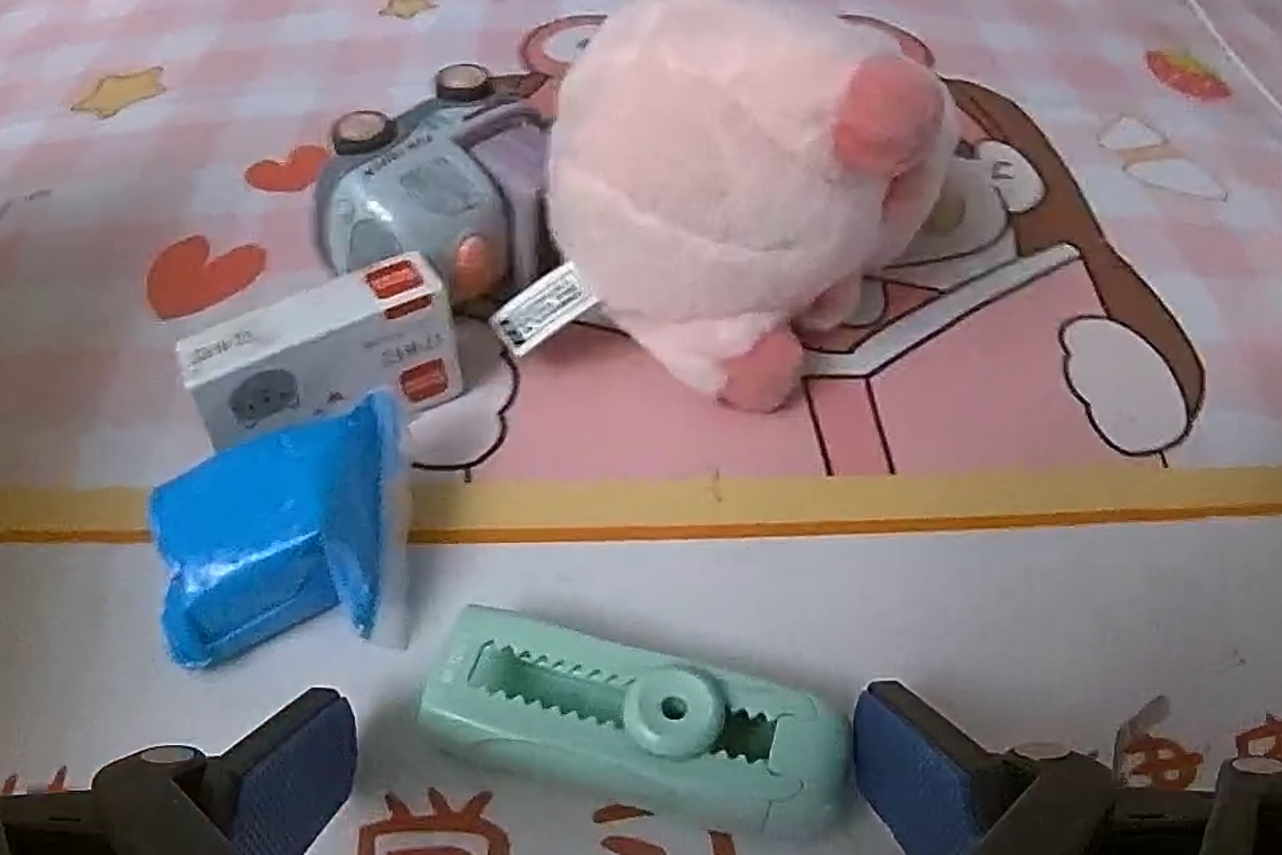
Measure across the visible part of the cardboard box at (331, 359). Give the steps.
Real size ≈ 5.2 cm
Endpoints: (198, 404), (450, 320)
Apparent size = √((450 − 198)² + (404 − 320)²) = 266 px
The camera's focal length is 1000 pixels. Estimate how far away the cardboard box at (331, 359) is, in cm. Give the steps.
Distance = focal length × real size / apparent size = 1000 × 5.2 / 266 = 19.5 cm
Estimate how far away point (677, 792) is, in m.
0.15
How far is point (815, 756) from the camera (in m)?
0.15
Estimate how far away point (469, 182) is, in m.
0.21
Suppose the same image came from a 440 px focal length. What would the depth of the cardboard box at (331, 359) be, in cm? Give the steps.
Distance = focal length × real size / apparent size = 440 × 5.2 / 266 = 8.6 cm
